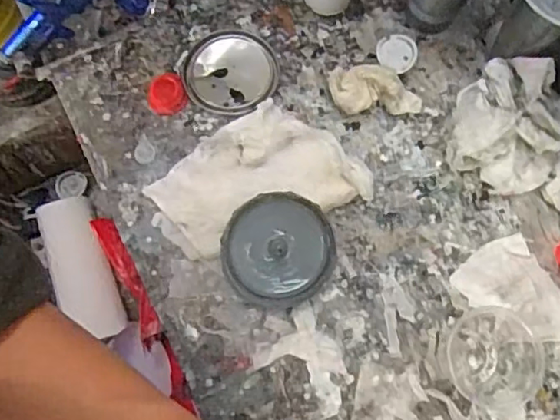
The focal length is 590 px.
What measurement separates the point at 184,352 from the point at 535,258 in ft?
1.144

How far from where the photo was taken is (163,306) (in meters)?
0.580

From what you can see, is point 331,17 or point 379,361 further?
point 331,17

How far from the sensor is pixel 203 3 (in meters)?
0.648

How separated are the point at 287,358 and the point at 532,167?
0.979ft

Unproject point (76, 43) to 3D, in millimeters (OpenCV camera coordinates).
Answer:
(-224, -184, 646)

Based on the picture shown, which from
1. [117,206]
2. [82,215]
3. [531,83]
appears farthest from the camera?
[82,215]

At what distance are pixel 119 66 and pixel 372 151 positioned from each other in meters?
0.289

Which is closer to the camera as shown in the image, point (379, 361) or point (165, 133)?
point (379, 361)

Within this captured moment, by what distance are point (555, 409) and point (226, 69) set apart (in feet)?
1.495

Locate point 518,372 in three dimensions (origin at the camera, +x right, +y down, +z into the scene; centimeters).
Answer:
(21.7, 14.8, 54.6)

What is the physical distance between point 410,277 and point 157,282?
0.802 feet

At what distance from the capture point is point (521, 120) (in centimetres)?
55.7

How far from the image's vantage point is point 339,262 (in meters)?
0.568

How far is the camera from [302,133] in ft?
1.919

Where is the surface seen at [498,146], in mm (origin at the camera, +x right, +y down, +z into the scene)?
(209, -61, 557)

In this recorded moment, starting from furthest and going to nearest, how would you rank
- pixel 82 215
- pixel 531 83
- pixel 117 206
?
1. pixel 82 215
2. pixel 117 206
3. pixel 531 83

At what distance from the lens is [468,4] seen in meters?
0.632

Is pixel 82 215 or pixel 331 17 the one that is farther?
pixel 82 215

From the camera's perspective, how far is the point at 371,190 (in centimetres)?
57.4

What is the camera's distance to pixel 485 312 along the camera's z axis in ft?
1.825

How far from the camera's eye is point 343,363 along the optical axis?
1.820 ft

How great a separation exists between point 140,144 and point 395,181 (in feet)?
0.864
